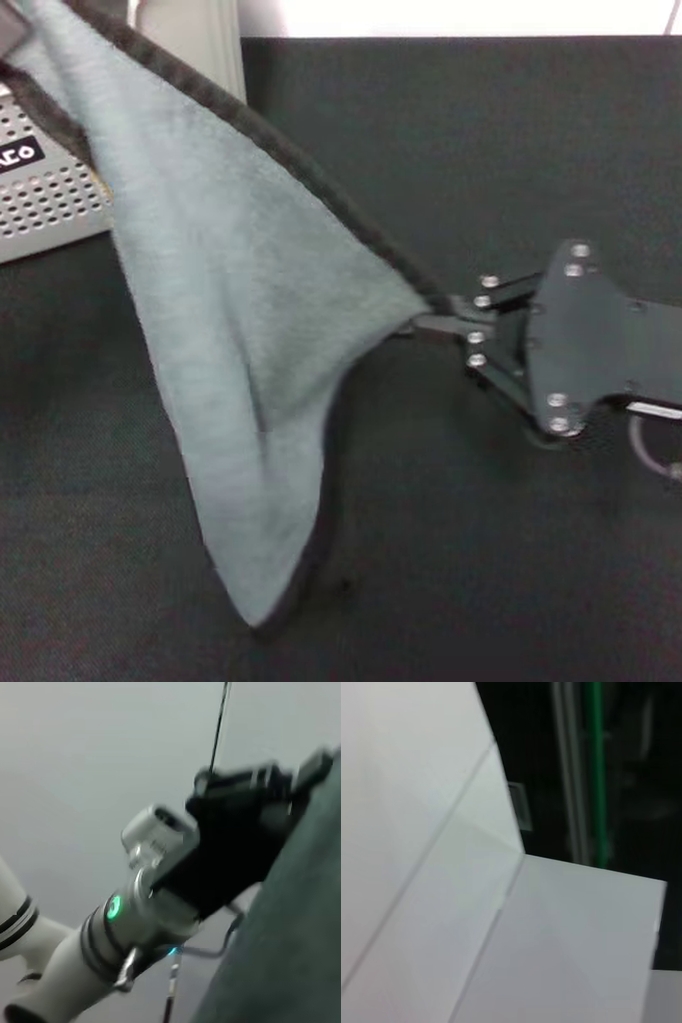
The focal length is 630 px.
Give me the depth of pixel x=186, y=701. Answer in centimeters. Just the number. 69.9
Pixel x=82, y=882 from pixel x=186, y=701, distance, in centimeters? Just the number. 23.1
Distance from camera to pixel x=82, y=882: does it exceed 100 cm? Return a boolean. false
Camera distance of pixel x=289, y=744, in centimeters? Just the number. 70.7
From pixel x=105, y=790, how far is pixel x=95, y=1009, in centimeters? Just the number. 23.7
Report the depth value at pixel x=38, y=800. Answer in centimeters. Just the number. 68.1
